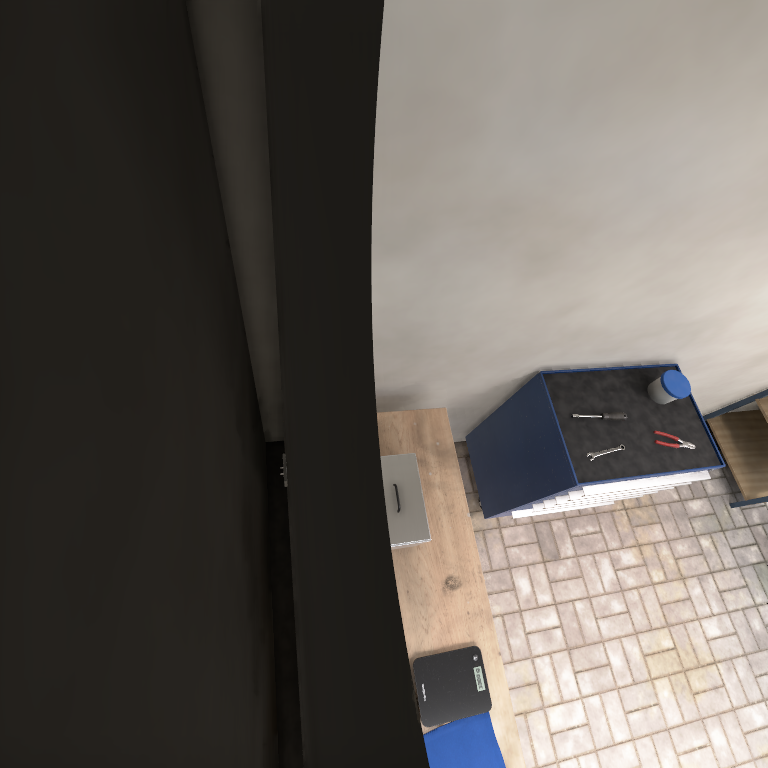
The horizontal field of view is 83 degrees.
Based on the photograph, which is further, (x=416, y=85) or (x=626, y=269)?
(x=626, y=269)

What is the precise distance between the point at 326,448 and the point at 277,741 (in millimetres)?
2350

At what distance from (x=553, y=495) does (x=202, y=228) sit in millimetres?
1603

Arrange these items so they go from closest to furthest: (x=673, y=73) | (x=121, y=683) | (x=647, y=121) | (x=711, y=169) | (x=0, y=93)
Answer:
(x=0, y=93) < (x=121, y=683) < (x=673, y=73) < (x=647, y=121) < (x=711, y=169)

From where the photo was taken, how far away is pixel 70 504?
197 millimetres

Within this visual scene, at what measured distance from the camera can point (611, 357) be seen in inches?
68.47

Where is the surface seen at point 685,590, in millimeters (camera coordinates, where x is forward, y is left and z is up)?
(2473, -1728, -1183)

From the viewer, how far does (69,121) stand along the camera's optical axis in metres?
0.218

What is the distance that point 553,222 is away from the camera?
961 millimetres

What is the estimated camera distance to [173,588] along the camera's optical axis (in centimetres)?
35.9

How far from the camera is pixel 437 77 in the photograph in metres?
0.637

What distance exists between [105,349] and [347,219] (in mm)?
272

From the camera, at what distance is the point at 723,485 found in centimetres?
282.4

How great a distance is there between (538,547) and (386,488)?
1.519 meters

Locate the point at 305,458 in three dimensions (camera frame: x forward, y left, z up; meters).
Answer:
(0.090, 0.016, -0.016)

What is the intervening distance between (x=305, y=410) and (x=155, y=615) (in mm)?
316

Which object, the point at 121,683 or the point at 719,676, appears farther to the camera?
the point at 719,676

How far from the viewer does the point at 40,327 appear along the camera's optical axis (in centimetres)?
18.0

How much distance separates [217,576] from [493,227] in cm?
84.3

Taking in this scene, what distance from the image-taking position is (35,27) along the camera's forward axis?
7.49 inches

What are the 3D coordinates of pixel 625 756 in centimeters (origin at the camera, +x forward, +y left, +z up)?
(206.7, -115.7, -178.4)

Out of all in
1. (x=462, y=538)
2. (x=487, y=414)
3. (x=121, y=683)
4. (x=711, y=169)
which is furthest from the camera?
(x=487, y=414)

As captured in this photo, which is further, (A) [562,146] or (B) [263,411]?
(B) [263,411]
